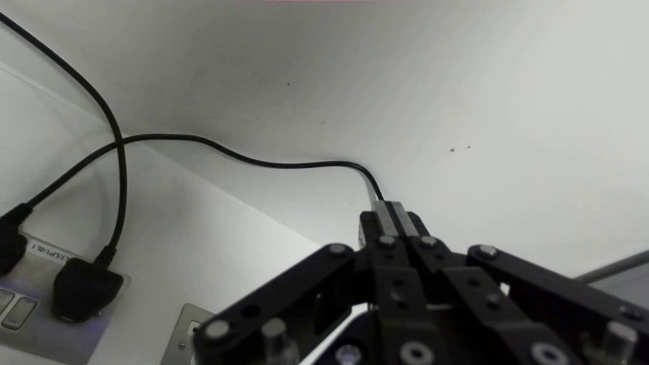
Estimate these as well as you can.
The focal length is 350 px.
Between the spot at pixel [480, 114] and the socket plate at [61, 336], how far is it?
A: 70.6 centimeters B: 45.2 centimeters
B: 45.2 centimeters
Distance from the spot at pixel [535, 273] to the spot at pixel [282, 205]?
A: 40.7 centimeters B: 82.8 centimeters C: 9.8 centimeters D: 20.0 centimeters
A: 40.7 centimeters
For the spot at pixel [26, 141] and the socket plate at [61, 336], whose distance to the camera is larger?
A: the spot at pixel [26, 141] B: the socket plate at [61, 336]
A: the spot at pixel [26, 141]
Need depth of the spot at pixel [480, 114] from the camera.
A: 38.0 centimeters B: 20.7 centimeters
A: 38.0 centimeters
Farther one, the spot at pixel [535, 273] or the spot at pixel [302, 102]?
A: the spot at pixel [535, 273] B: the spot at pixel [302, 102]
B: the spot at pixel [302, 102]
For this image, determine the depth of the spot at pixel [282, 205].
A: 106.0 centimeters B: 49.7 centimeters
B: 49.7 centimeters
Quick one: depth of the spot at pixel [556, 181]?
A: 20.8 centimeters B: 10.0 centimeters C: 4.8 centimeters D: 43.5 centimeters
D: 43.5 centimeters
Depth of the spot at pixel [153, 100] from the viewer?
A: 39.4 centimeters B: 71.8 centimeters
A: 39.4 centimeters
